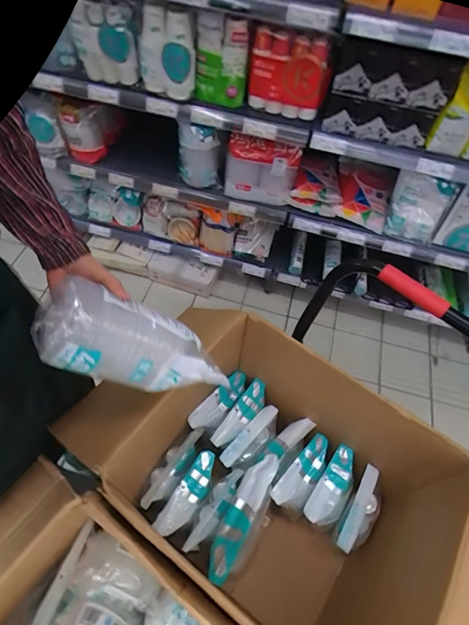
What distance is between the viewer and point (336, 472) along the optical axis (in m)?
0.893

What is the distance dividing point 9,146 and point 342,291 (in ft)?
3.900

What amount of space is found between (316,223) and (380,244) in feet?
0.696

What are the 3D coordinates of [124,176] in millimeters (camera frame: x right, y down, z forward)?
(-374, -461, 1266)

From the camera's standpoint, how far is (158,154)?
51.58 inches

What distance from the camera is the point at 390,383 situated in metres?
1.479

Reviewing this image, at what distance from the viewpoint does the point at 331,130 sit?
0.949 metres

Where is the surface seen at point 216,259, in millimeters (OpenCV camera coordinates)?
(-74, -215, 1520)

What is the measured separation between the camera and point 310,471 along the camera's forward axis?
88.4 cm

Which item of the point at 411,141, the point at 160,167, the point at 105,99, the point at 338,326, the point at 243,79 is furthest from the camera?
the point at 338,326

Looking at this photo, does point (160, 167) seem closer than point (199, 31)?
No

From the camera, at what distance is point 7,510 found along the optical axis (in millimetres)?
650

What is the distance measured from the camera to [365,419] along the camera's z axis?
785mm

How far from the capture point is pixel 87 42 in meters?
0.950

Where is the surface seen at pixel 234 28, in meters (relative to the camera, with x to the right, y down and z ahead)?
(-0.001, -0.668, 0.877)

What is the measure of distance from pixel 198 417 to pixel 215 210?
28.75 inches

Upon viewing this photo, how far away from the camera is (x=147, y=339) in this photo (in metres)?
0.525

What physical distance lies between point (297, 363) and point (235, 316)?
16.6cm

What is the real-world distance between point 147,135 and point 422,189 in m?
0.914

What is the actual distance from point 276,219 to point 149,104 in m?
0.503

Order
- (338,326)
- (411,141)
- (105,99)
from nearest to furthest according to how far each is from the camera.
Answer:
(411,141), (105,99), (338,326)

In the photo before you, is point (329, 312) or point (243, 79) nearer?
point (243, 79)

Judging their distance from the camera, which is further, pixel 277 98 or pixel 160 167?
pixel 160 167
